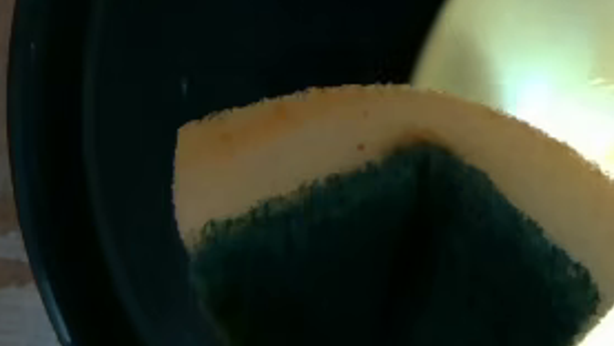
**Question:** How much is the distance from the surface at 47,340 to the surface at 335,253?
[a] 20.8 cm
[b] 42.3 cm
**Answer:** a

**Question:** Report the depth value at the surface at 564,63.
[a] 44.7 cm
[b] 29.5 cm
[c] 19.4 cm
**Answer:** c

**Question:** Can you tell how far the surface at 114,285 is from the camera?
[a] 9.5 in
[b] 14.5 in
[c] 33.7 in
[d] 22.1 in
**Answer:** a

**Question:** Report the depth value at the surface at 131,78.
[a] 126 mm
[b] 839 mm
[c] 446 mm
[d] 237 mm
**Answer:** d

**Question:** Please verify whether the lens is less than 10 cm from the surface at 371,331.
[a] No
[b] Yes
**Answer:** b

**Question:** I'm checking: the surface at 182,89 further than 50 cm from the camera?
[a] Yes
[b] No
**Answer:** b

